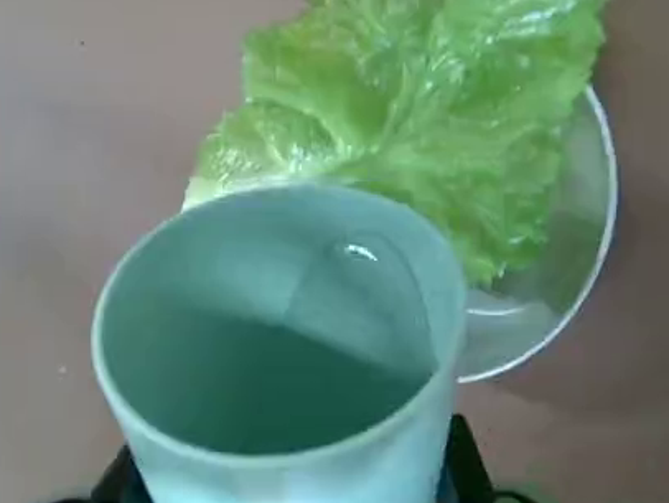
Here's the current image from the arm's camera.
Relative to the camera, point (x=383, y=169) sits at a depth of two hundred ten millimetres.
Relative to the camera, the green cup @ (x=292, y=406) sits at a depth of one hundred sixty millimetres.
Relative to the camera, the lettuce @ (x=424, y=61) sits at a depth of one hundred ninety-two millimetres.
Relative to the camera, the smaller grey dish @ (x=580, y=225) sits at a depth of one hundred seventy-four millimetres.
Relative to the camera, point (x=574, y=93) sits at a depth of one hundred sixty-eight millimetres.
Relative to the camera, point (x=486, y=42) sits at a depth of one hundred seventy-six millimetres.
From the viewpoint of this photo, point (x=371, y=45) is two hundred seven millimetres away.
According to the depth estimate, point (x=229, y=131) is two hundred twenty-four millimetres from the camera.
